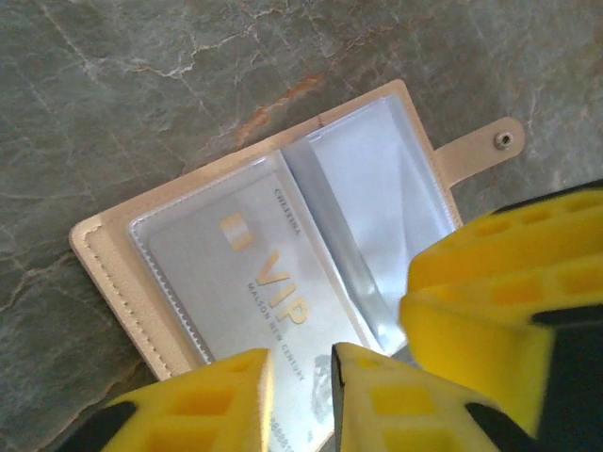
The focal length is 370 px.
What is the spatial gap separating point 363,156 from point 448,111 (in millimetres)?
87

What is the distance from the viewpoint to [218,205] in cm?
12.2

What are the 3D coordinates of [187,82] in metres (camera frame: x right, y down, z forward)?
(-0.037, -0.049, 0.126)

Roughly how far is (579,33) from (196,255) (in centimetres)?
44.7

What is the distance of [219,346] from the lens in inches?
4.47

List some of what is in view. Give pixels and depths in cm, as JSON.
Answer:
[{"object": "card holder", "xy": [102, 252], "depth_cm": 10.3}, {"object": "pale grey credit card", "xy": [252, 273], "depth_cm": 12.4}]

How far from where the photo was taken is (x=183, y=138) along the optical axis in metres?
0.122

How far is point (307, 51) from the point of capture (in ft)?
0.520

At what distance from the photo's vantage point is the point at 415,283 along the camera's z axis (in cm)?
11.6

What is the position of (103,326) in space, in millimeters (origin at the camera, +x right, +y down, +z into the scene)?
(-54, 28, 102)

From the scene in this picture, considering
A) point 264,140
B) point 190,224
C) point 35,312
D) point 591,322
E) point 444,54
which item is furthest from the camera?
point 444,54

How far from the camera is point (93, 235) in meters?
0.103

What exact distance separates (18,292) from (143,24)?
0.294ft

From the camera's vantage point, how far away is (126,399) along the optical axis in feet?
0.215

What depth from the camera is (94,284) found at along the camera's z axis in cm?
10.2

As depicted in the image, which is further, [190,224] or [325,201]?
[325,201]

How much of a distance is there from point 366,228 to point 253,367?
0.089 metres

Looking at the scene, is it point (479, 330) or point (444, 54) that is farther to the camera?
point (444, 54)
